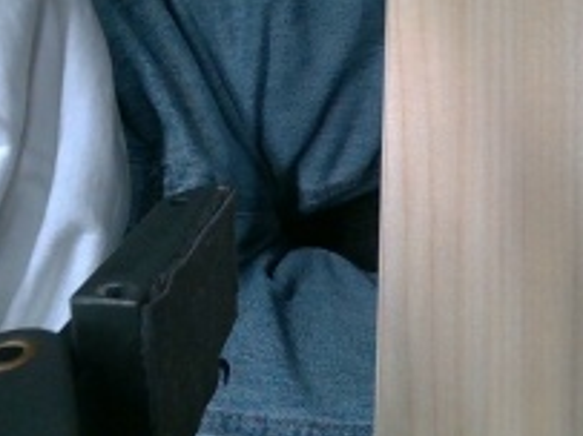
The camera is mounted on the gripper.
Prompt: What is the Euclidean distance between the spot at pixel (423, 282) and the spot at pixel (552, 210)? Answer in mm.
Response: I get 36 mm.

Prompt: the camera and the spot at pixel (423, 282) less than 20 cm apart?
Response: Yes.

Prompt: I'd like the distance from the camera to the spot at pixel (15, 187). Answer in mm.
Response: Depth: 191 mm.

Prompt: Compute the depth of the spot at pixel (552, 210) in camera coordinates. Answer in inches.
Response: About 5.7 in.

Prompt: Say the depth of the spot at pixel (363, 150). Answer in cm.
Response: 30.4 cm.

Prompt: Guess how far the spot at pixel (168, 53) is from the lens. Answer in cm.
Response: Around 25.2 cm.

